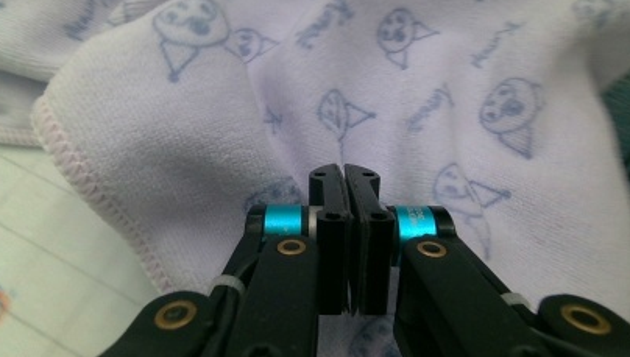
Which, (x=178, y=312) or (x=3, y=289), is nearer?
(x=178, y=312)

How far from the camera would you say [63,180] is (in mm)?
120

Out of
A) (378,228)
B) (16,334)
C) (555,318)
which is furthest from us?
(16,334)

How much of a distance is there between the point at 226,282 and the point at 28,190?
10.0cm

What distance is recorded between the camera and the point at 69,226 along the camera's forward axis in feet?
0.37

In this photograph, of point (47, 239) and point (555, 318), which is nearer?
point (555, 318)

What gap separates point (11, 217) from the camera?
115mm

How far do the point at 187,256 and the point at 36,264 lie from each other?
6.1 cm

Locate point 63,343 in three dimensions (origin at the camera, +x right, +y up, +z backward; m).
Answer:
(-0.077, -0.050, -0.101)

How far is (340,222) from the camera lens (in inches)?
3.09

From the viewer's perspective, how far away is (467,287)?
6.1cm

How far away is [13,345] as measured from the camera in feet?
0.33

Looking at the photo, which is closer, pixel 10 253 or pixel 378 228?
pixel 378 228

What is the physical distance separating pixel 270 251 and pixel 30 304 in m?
0.09

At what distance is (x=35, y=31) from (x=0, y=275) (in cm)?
8.4

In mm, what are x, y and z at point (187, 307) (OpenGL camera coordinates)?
(-22, -23, -58)

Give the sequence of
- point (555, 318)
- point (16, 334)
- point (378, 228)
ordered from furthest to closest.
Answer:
1. point (16, 334)
2. point (378, 228)
3. point (555, 318)

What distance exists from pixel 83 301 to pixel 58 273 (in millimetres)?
13

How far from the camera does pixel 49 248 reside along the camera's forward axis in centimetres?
11.1

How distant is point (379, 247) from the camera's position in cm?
7.8

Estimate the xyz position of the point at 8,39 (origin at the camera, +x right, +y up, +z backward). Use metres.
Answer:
(-0.103, 0.047, -0.112)

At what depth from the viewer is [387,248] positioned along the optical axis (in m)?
0.08
